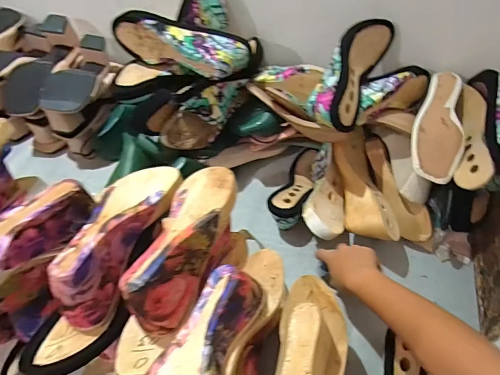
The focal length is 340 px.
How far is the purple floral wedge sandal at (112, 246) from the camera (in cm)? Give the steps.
Edge pixels: (160, 166), (74, 327)
Actual span ≈ 24.2 cm
Span in pixels = √((160 − 74)² + (327 − 166)²) = 183 px
Depth = focal length × actual span / span in pixels = 340 × 24.2 / 183 = 45.0 cm
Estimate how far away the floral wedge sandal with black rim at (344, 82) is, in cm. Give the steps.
Edge pixels: (375, 18), (326, 126)
Actual span ≈ 19.7 cm
Span in pixels = √((375 − 326)² + (126 − 18)²) = 119 px
Depth = focal length × actual span / span in pixels = 340 × 19.7 / 119 = 56.3 cm
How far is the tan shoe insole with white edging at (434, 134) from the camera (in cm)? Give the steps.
Edge pixels: (437, 72), (437, 184)
Actual span ≈ 19.3 cm
Span in pixels = 184 − 72 = 112 px
Depth = focal length × actual span / span in pixels = 340 × 19.3 / 112 = 58.6 cm
